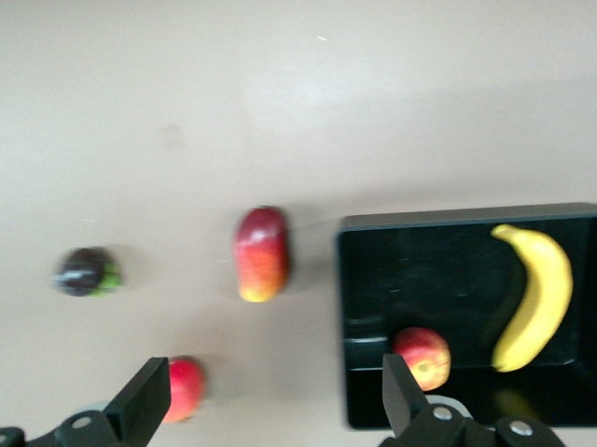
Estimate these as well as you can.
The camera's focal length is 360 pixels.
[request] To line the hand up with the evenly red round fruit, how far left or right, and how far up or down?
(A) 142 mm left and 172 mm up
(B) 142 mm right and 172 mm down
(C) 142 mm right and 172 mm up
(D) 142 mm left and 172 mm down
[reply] (D)
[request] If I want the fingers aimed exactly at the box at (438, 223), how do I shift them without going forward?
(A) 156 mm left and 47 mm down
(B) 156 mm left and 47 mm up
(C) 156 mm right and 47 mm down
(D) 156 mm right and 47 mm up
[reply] (D)
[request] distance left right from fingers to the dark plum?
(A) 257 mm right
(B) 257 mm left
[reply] (B)
